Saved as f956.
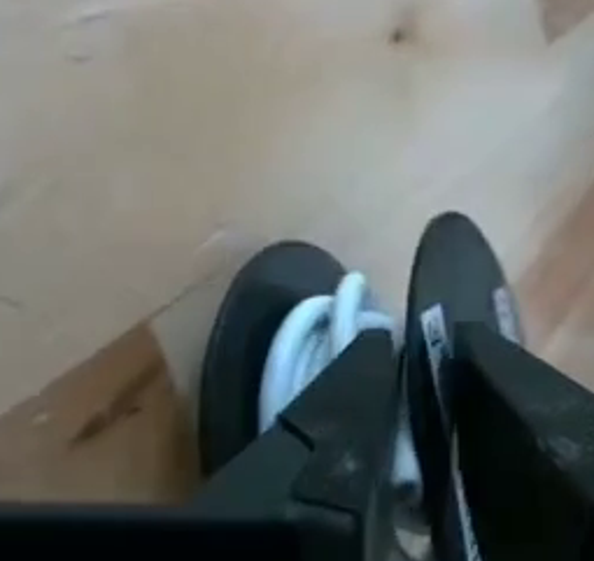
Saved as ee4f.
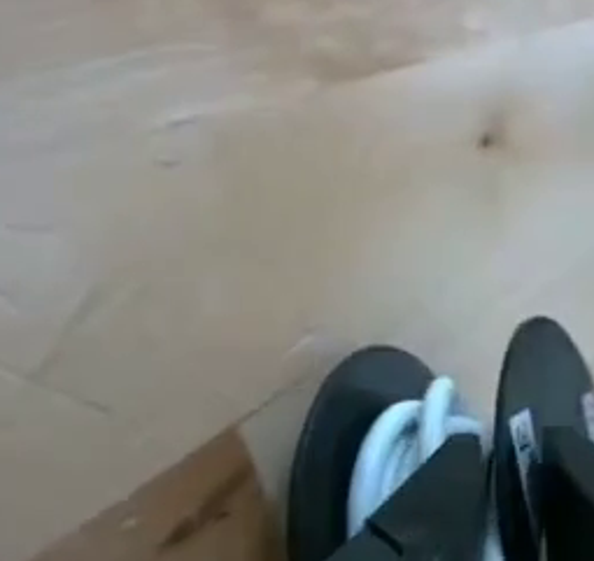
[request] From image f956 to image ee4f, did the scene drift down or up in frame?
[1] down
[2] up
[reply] [1]
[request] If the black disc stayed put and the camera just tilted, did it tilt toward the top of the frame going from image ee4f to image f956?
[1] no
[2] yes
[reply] [1]
